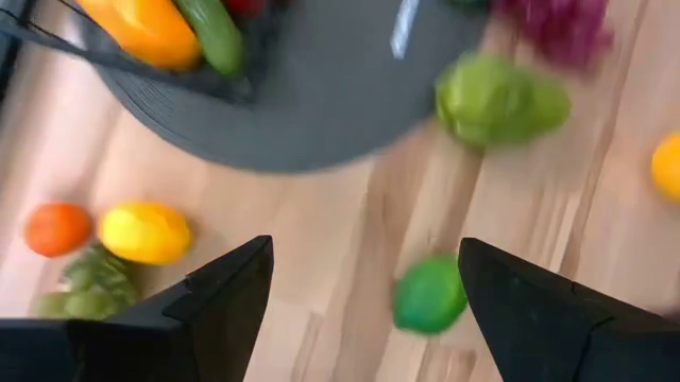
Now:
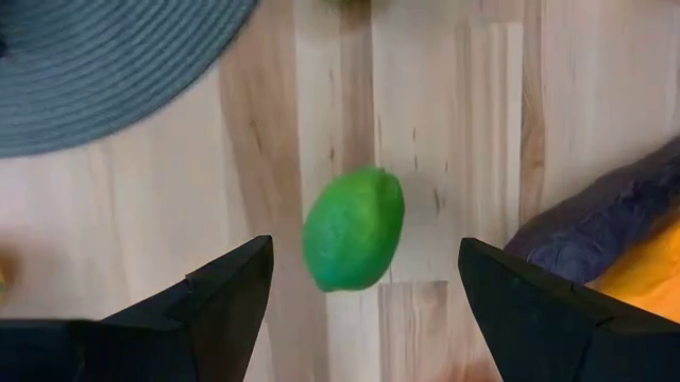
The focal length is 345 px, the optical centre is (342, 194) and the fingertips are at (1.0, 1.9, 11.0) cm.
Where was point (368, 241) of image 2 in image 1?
[446, 305]
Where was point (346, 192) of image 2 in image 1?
[443, 270]
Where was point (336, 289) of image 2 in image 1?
[410, 327]
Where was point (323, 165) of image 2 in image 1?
[421, 243]
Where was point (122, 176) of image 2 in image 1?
[287, 204]
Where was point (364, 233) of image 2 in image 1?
[446, 299]
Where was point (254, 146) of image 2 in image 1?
[380, 216]
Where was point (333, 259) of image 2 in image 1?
[417, 308]
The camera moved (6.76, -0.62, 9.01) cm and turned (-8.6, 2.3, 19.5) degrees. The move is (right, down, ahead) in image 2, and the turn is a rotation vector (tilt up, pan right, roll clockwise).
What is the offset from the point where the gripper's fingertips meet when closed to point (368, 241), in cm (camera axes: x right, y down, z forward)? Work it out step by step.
Match in image 1: (446, 305)
Lens distortion: small
Without the rotation = (446, 305) rotated by (8.6, -2.3, -19.5) degrees = (450, 213)
Shift in x = 450 - 368 = 82 px
Pixels from centre = 450 - 342 = 108 px
Depth = (focal length * move right - pixels from centre * move ahead) / shift = (345 * 6.76 - 108 * 9.01) / 82 = (2332.2 - 973.08) / 82 = 1359.12 / 82 = 16.6 cm
Right of the camera = (x - centre x) * depth / focal length = (368 - 342) * 16.6 / 345 = 1.3 cm
Down from the camera = (y - centre y) * depth / focal length = (241 - 194) * 16.6 / 345 = 2.3 cm
From the fingertips = (right, down, depth) - fingertips = (1.3, 2.3, 16.6) - (1.0, 1.9, 11.0) = (0.3, 0.4, 5.6) cm
Between the fingers? no
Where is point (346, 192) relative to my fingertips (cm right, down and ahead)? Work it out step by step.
Match in image 1: (443, 270)
Lens distortion: small
Without the rotation = (443, 270) rotated by (8.6, -2.3, -19.5) degrees = (437, 183)
Shift in x = 437 - 346 = 91 px
Pixels from centre = 437 - 342 = 95 px
Depth = (focal length * move right - pixels from centre * move ahead) / shift = (345 * 6.76 - 95 * 9.01) / 91 = (2332.2 - 855.95) / 91 = 1476.25 / 91 = 16.2 cm
Right of the camera = (x - centre x) * depth / focal length = (346 - 342) * 16.2 / 345 = 0.2 cm
Down from the camera = (y - centre y) * depth / focal length = (192 - 194) * 16.2 / 345 = -0.1 cm
From the fingertips = (right, down, depth) - fingertips = (0.2, -0.1, 16.2) - (1.0, 1.9, 11.0) = (-0.8, -2.0, 5.2) cm
Between the fingers? no
